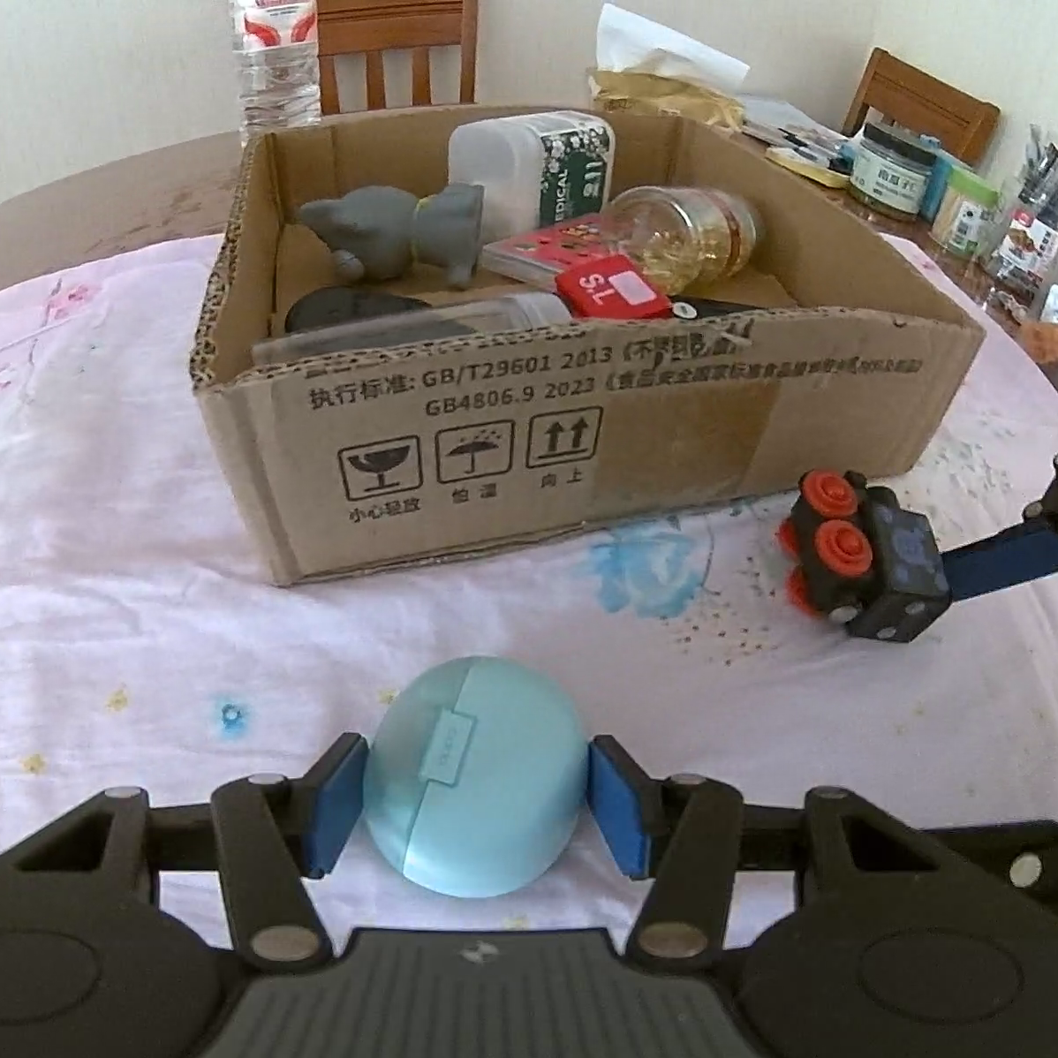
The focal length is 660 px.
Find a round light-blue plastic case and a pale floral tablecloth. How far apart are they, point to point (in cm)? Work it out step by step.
Round light-blue plastic case: at (474, 778), depth ≈ 13.3 cm
Pale floral tablecloth: at (46, 548), depth ≈ 19.1 cm
Offset in the image plane ≈ 15.8 cm
Depth offset = 19.1 − 13.3 = 5.8 cm
Straight-line distance = √(offset in the image plane² + depth offset²) = √(15.8² + 5.8²) = 16.8 cm
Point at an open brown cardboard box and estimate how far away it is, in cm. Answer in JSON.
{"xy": [576, 442], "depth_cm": 16.9}
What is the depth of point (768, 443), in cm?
18.6
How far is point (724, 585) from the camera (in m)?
0.194
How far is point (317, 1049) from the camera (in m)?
0.044
